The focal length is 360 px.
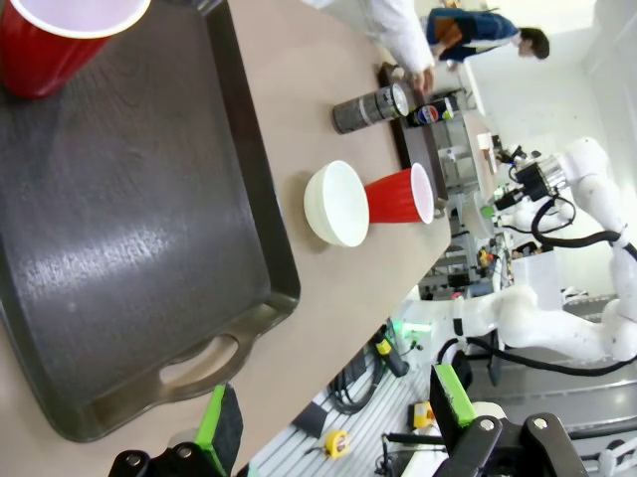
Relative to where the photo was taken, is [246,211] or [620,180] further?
[620,180]

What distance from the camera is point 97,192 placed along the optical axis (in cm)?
24.4

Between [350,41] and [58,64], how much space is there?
0.636m

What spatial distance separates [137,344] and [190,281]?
0.255 feet

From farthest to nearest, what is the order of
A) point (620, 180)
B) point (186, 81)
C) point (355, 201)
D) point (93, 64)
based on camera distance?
point (620, 180)
point (355, 201)
point (186, 81)
point (93, 64)

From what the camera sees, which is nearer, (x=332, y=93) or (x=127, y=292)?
(x=127, y=292)

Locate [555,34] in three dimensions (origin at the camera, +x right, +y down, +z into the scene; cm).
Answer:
(244.6, -212.0, 255.2)

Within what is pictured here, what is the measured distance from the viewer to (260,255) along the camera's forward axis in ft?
1.290

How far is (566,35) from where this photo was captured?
2544mm

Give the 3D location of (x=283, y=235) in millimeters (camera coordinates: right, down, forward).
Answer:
(-30, -12, 385)

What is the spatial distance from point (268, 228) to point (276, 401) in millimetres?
199

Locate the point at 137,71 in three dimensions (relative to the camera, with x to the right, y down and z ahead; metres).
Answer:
(-0.158, -0.160, 0.277)

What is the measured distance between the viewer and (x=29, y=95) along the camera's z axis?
0.604 ft

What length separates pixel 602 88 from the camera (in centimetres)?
279.6

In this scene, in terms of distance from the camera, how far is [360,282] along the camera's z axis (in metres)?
0.566

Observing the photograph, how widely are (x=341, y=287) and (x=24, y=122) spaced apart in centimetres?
43.9

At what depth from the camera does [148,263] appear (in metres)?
0.280

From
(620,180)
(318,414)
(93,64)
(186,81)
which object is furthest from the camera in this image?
(620,180)

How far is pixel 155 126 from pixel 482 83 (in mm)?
4298

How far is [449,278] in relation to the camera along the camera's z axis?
7.523 ft

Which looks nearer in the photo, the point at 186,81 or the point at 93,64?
the point at 93,64

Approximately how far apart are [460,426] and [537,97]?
4.475m

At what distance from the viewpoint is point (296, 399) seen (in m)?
0.416
